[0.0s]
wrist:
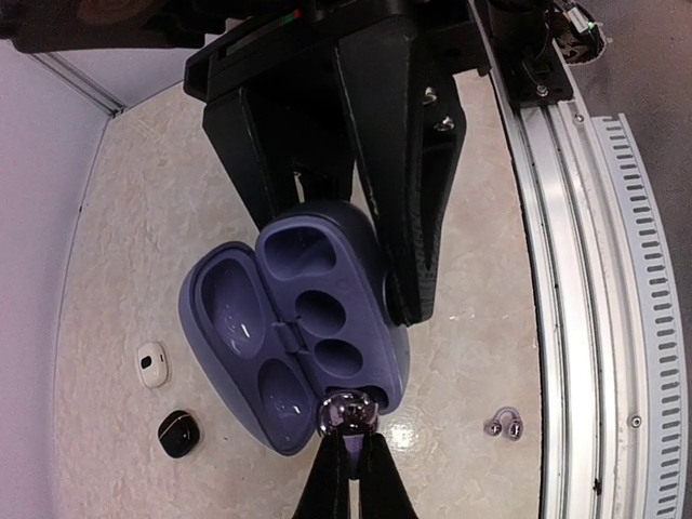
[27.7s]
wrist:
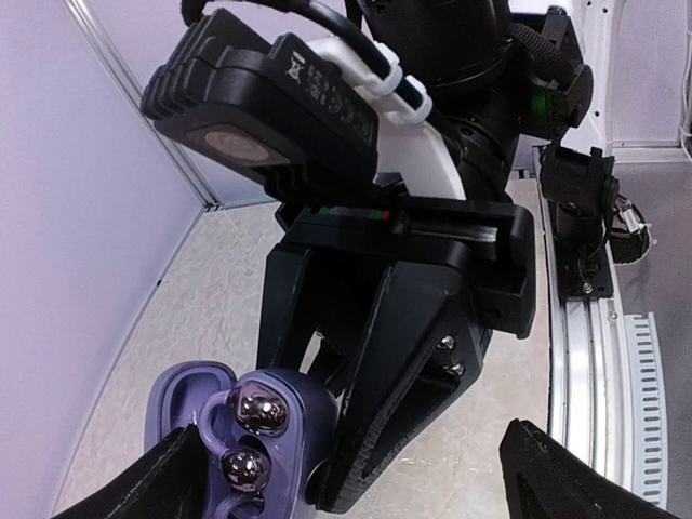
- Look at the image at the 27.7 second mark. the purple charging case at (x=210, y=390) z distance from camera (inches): 3.9
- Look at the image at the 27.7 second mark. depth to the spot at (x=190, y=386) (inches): 3.8
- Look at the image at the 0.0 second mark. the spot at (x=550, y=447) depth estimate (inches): 9.7
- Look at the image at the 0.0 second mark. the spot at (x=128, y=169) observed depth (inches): 22.1
